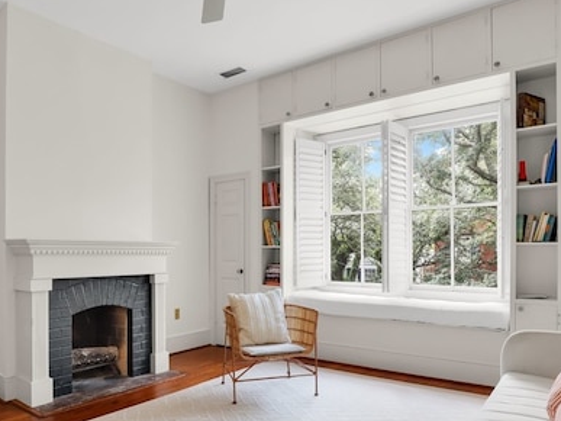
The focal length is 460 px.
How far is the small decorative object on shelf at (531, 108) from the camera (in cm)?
343.6
